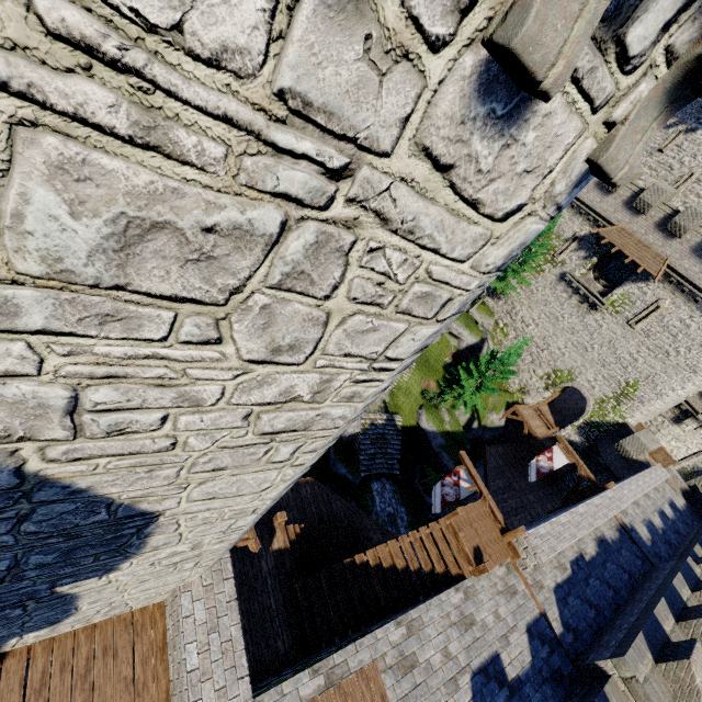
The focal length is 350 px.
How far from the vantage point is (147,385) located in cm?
197

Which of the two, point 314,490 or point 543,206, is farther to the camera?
point 314,490

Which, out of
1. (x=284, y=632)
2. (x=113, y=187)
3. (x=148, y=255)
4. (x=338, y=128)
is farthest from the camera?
(x=284, y=632)

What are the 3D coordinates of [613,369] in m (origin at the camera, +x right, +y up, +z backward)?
(20.50, -1.41, -27.39)

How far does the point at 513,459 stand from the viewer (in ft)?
90.2

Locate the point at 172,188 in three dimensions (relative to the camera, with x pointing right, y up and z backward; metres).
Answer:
(-0.63, 0.57, -1.24)

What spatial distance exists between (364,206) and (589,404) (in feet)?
109

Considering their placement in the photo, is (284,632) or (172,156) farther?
(284,632)

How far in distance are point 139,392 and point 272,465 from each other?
1.85 metres

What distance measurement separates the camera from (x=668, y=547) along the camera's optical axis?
1920 cm

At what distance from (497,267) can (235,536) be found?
198 inches

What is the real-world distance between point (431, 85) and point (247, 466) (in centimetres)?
318

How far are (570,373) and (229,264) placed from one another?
34117 millimetres

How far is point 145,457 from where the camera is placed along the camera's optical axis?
2.55 meters

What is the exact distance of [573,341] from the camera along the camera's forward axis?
2977 cm

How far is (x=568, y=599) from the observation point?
1263cm

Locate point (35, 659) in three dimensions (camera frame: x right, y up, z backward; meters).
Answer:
(-4.98, -4.87, -5.54)

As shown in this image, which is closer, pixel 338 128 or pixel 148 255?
pixel 338 128

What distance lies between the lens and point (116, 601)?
5.54 meters

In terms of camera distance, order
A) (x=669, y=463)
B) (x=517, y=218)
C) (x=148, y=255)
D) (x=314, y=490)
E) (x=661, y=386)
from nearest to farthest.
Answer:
(x=148, y=255) < (x=517, y=218) < (x=314, y=490) < (x=661, y=386) < (x=669, y=463)

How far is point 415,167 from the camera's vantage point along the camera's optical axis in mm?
1521

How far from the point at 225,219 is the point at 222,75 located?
18.7 inches

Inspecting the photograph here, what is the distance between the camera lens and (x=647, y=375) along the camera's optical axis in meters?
25.8
